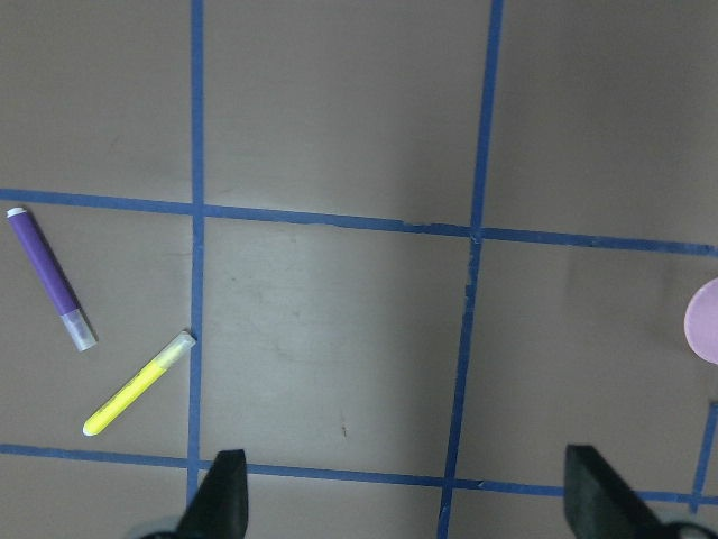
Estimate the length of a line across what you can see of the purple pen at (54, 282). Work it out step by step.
True size ~ 13.3 cm
Opposite edges: (15, 208), (89, 347)
Apparent size = sqrt((89 - 15)**2 + (347 - 208)**2) = 157 px
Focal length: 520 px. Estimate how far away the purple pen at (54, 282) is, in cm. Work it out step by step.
Depth = focal length * true size / apparent size = 520 * 13.3 / 157 = 44.1 cm
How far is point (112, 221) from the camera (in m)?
0.449
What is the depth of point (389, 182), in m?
0.445
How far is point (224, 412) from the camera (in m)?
0.482
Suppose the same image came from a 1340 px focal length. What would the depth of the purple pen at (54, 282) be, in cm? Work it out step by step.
Depth = focal length * true size / apparent size = 1340 * 13.3 / 157 = 113.5 cm
